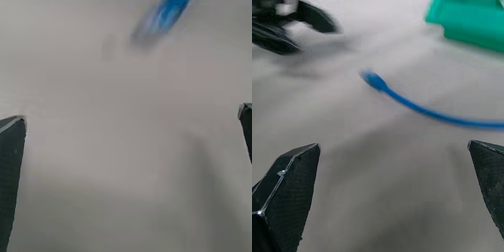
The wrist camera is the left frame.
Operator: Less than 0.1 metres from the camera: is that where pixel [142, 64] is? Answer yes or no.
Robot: no
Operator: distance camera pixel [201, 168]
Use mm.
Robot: About 112 millimetres.
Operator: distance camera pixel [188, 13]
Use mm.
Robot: Depth: 162 millimetres.
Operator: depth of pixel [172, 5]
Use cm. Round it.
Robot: It's about 16 centimetres away.
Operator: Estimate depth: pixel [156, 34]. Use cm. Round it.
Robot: 15 centimetres, roughly.
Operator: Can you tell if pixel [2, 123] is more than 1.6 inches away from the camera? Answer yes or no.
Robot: yes
